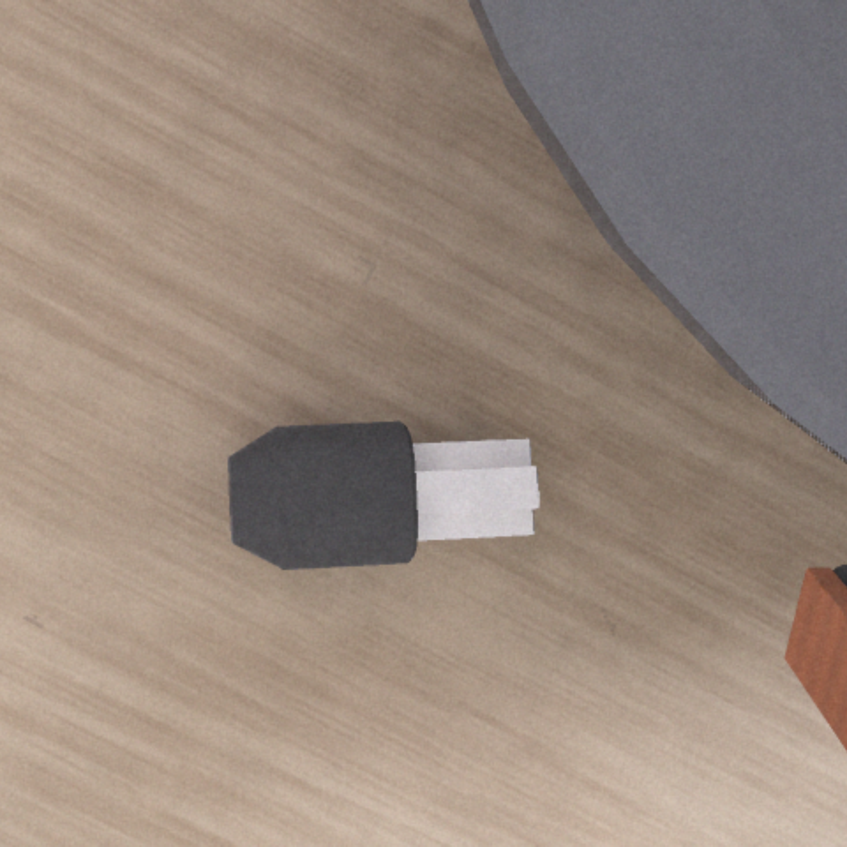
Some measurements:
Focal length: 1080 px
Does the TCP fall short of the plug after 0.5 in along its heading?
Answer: yes
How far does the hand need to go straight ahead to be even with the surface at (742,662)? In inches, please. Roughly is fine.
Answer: ~1 in
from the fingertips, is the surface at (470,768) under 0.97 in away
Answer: no
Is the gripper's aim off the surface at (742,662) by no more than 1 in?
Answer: no
